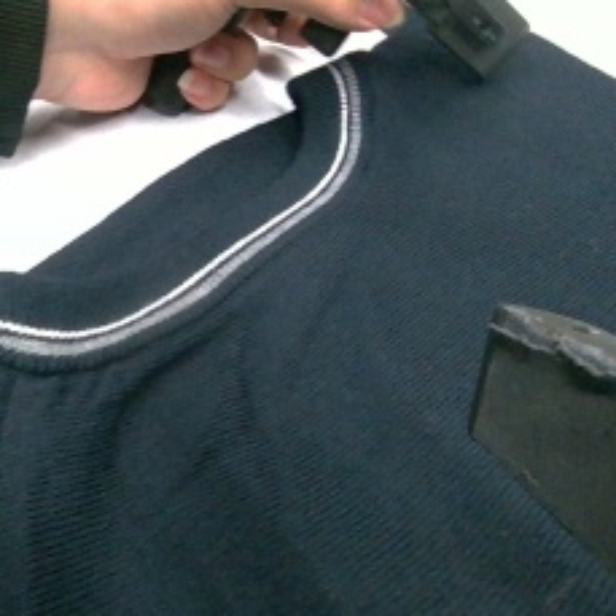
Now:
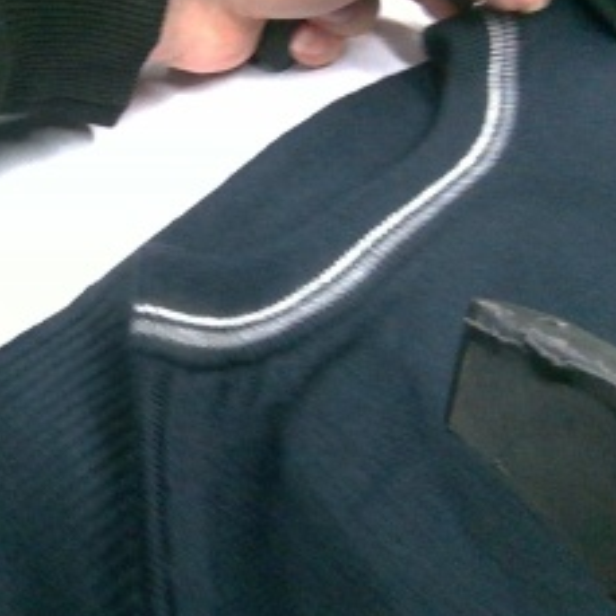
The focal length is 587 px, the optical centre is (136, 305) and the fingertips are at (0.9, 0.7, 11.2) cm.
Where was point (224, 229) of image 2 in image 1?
[94, 259]
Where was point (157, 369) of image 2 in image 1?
[1, 375]
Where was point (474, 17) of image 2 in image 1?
[328, 71]
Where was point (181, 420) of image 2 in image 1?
[18, 417]
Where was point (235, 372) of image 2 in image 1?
[74, 376]
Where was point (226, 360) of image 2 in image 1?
[65, 366]
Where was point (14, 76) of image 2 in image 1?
out of view
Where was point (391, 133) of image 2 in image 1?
[253, 172]
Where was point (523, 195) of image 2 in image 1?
[358, 221]
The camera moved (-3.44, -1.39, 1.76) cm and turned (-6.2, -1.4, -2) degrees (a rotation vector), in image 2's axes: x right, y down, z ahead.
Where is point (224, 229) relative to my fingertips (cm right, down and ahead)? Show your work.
In image 1: (94, 259)
Lens distortion: small
Without the rotation = (94, 259) rotated by (6.2, 1.4, 2) degrees = (111, 193)
Parallax in x = 111 - 224 = -113 px
Pixels from centre = 111 - 136 = -25 px
Depth = (focal length * move right - pixels from centre * move ahead) / parallax = (587 * (-3.44) - (-25) * 1.76) / (-113) = (-2019.28 - (-44)) / (-113) = -1975.28 / (-113) = 17.5 cm
Right of the camera = (x - centre x) * depth / focal length = (224 - 136) * 17.5 / 587 = 2.6 cm
Down from the camera = (y - centre y) * depth / focal length = (229 - 305) * 17.5 / 587 = -2.3 cm
From the fingertips = (right, down, depth) - fingertips = (2.6, -2.3, 17.5) - (0.9, 0.7, 11.2) = (1.7, -3.0, 6.3) cm
Would the fingertips close on that exact spot? no
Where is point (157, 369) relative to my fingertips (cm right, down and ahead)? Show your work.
In image 1: (1, 375)
Lens distortion: small
Without the rotation = (1, 375) rotated by (6.2, 1.4, 2) degrees = (16, 307)
Parallax in x = 16 - 157 = -141 px
Pixels from centre = 16 - 136 = -120 px
Depth = (focal length * move right - pixels from centre * move ahead) / parallax = (587 * (-3.44) - (-120) * 1.76) / (-141) = (-2019.28 - (-211.2)) / (-141) = -1808.08 / (-141) = 12.8 cm
Right of the camera = (x - centre x) * depth / focal length = (157 - 136) * 12.8 / 587 = 0.5 cm
Down from the camera = (y - centre y) * depth / focal length = (369 - 305) * 12.8 / 587 = 1.4 cm
From the fingertips = (right, down, depth) - fingertips = (0.5, 1.4, 12.8) - (0.9, 0.7, 11.2) = (-0.4, 0.7, 1.6) cm
Would the fingertips close on that exact spot? maybe
